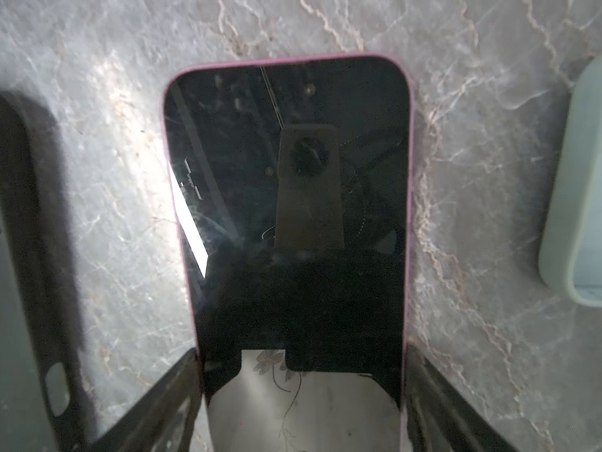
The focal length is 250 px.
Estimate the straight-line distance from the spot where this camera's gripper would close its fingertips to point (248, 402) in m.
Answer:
0.023

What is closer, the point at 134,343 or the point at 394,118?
the point at 394,118

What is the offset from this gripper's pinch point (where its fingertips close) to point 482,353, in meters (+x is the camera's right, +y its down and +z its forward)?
(0.070, -0.002, 0.002)

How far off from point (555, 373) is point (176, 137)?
0.159 meters

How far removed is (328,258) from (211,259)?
39 mm

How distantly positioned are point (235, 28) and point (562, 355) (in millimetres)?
158

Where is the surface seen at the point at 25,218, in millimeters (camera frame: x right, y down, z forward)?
(-88, -2, 81)

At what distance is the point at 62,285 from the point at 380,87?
124 mm

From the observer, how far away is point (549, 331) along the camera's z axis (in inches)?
3.80

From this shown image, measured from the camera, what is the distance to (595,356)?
0.325ft

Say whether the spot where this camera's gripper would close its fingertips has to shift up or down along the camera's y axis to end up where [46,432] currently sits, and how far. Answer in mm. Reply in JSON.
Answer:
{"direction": "down", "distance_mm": 24}

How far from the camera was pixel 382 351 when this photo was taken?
9.2cm

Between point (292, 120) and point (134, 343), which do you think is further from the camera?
point (134, 343)

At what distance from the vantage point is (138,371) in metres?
0.099

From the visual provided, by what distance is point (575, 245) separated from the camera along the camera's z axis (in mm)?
79

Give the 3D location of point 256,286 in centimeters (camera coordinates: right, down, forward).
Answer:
(-1.5, 1.9, 8.7)

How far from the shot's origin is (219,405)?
0.323ft

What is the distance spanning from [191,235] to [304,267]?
3.9 cm

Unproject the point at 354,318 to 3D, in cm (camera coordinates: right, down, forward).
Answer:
(1.8, 2.9, 8.9)

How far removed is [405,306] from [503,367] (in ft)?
0.159

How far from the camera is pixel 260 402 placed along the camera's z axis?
97mm

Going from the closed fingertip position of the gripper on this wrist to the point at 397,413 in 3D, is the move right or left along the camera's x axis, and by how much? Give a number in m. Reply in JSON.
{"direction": "right", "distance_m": 0.038}

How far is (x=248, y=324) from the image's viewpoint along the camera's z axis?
0.090 meters

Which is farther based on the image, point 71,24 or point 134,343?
point 134,343

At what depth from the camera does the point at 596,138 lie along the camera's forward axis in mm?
73
